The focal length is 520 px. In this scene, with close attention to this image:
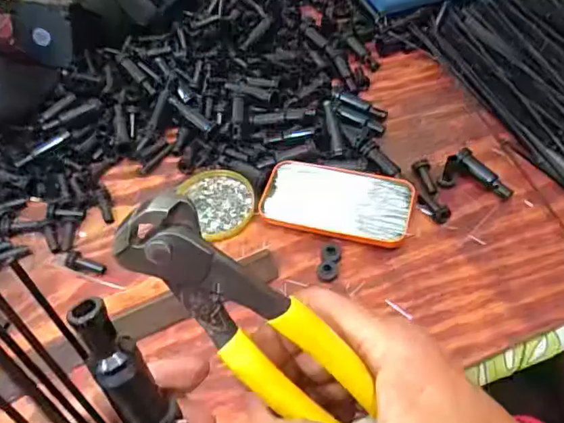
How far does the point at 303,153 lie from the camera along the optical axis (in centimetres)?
55.5

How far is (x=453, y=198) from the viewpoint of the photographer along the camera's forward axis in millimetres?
523

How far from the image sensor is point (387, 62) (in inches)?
25.91

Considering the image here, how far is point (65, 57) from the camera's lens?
25.20 inches

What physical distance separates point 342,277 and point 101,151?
0.316 metres

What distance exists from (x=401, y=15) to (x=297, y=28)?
0.137 m

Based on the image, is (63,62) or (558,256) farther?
(63,62)

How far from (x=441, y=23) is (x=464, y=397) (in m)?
0.579

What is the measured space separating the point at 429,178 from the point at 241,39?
311mm

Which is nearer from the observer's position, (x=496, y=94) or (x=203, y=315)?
(x=203, y=315)

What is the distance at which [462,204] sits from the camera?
0.517m

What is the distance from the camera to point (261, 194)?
525 millimetres

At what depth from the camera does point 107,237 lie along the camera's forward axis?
0.538m

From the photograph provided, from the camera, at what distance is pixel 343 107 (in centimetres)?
58.8

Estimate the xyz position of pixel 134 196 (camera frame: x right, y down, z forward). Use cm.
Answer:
(-16.1, -1.7, 56.3)

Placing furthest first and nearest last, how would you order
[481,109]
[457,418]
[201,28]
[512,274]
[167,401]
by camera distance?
[201,28] > [481,109] > [512,274] > [167,401] > [457,418]

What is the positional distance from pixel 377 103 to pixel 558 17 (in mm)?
236

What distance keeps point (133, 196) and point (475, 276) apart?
14.05 inches

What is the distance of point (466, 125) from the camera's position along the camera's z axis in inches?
22.78

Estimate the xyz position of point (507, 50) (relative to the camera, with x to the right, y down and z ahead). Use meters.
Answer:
(0.268, -0.192, 0.616)

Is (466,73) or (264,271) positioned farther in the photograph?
(466,73)

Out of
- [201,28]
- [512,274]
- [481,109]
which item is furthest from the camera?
[201,28]

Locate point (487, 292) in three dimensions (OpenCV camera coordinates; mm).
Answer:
(181, 71, 457)
